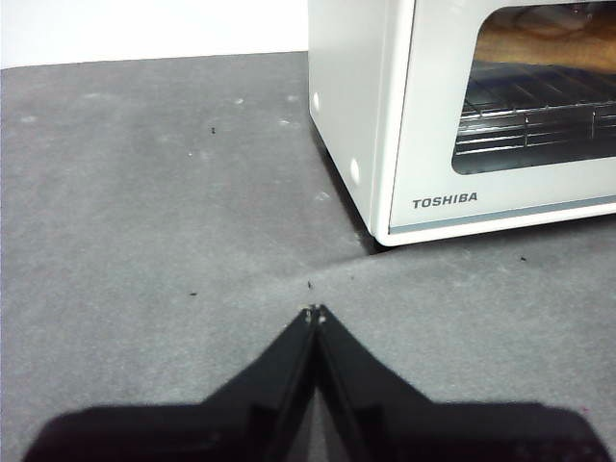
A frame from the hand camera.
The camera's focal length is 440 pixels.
to point at the oven how must the gripper move in left right and up down
Answer in meters. No need to be exact.
right 0.08 / up 0.05
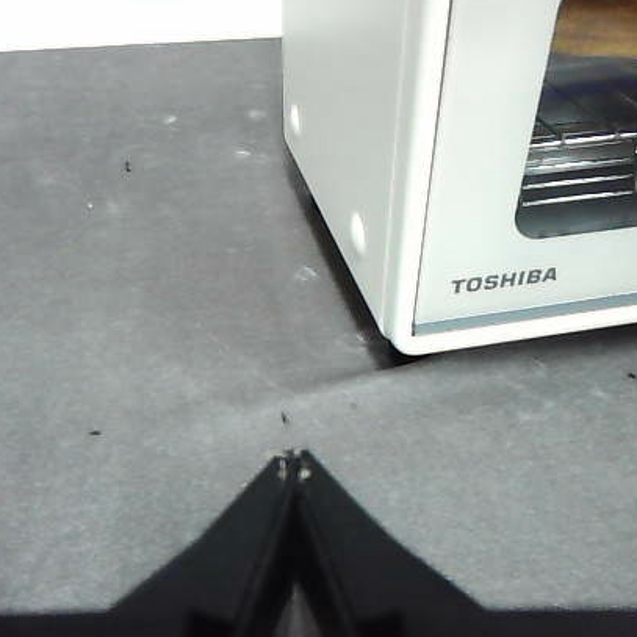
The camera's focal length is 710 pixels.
to point at the oven how must the gripper move in left right and up down
Answer in meters. No need to be exact.
right 0.08 / up 0.05
